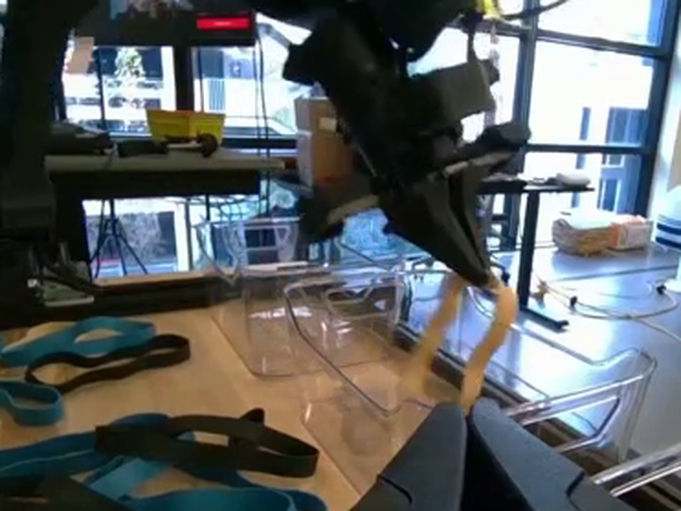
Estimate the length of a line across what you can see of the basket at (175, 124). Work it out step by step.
Physical span ~ 15.3 cm
Edge pixels: (149, 125), (223, 125)
Span in the image = 223 - 149 = 74 px
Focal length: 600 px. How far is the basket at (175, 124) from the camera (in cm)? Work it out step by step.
Depth = focal length * physical span / span in the image = 600 * 15.3 / 74 = 124.1 cm
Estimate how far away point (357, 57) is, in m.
0.40
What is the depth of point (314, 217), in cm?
36.8
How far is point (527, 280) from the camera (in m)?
3.68
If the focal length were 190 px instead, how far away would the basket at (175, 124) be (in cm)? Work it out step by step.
Depth = focal length * physical span / span in the image = 190 * 15.3 / 74 = 39.3 cm
